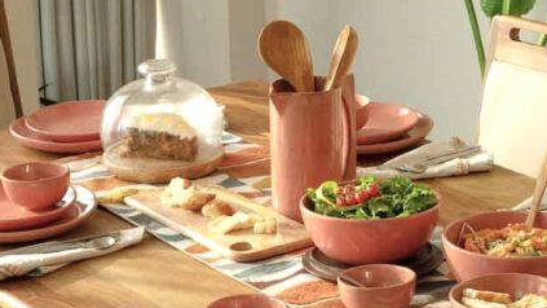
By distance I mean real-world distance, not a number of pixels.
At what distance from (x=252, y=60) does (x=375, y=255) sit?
2805 millimetres

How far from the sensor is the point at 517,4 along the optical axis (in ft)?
11.3

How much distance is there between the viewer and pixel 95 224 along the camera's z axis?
88.8 inches

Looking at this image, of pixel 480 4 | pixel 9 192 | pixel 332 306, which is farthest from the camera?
pixel 480 4

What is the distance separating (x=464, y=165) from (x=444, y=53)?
170cm

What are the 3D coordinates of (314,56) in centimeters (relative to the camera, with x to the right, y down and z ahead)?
(13, -31, 471)

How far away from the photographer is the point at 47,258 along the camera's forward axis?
2.06 m

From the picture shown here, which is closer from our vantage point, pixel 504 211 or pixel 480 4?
pixel 504 211

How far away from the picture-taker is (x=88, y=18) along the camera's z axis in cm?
510

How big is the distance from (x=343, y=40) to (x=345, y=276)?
1.43ft

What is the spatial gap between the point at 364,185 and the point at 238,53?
2.73 m

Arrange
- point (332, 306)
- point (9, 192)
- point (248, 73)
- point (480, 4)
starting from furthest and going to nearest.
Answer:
point (248, 73) → point (480, 4) → point (9, 192) → point (332, 306)

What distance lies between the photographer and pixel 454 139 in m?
2.59

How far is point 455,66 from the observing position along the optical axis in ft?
13.3

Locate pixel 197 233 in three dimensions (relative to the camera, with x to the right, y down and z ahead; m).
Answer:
(-0.11, 0.12, 2.18)

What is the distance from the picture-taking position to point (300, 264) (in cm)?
204

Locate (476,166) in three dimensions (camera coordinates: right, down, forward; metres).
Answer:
(0.34, 0.02, 2.45)

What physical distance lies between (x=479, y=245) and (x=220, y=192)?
580 millimetres

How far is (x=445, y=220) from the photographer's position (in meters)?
2.20

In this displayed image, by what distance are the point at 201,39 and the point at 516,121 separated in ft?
7.30

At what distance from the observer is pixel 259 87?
119 inches
